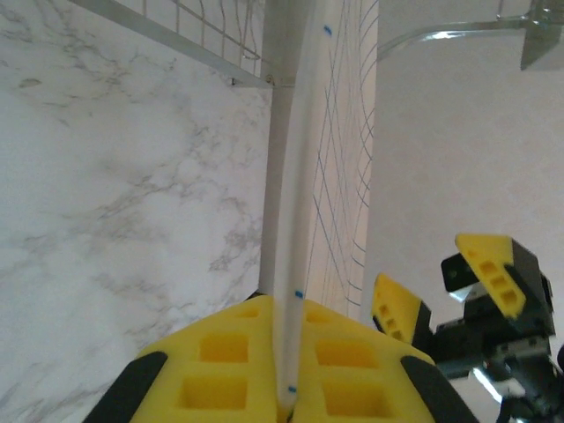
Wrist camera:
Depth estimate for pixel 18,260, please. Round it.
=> Maybe 23 cm.
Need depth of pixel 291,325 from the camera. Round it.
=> Depth: 6 cm.
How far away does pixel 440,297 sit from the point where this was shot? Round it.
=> Estimated at 61 cm.
